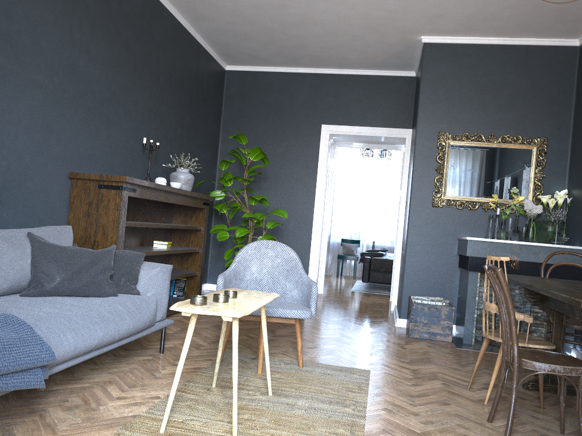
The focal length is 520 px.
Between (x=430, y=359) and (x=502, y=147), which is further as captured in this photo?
(x=502, y=147)

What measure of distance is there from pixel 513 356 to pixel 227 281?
1757mm

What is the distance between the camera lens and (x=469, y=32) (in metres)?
5.13

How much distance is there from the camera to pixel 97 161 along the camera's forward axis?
4.09 metres

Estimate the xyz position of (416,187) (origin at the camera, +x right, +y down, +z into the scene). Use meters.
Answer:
(1.29, -0.32, 5.32)

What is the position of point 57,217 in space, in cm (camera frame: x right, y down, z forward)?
(-165, 0, 365)

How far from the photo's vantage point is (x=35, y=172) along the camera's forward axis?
11.1ft

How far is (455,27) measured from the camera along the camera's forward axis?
5046mm

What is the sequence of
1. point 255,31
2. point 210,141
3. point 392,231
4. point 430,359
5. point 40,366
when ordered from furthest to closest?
point 392,231
point 210,141
point 255,31
point 430,359
point 40,366

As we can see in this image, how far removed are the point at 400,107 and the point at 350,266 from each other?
16.8 ft

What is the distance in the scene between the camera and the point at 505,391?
324 centimetres

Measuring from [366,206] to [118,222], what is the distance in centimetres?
787

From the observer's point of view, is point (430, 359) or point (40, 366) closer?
point (40, 366)

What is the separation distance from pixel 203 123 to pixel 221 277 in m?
3.47

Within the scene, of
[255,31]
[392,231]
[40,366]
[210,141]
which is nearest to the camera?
[40,366]

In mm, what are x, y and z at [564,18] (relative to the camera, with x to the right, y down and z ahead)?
(2444, -1788, 4638)

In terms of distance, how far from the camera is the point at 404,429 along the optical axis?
2.42 meters

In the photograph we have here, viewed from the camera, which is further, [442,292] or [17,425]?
[442,292]

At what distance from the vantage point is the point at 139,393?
2599mm

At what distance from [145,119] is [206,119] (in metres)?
1.61

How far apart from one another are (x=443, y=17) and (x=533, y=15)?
0.77 meters

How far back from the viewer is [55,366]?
2.22 meters

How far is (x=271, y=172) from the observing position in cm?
677
